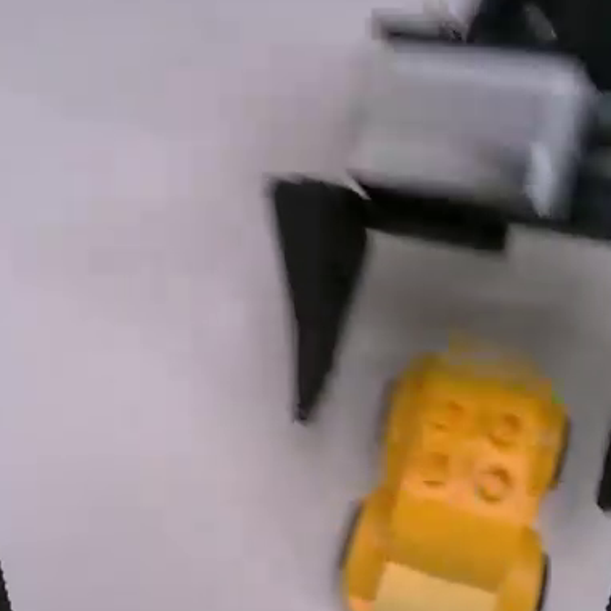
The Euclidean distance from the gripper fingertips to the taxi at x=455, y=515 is 82 mm.
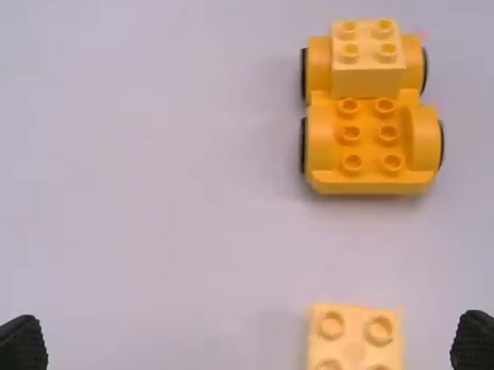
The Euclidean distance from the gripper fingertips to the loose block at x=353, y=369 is 61 mm.
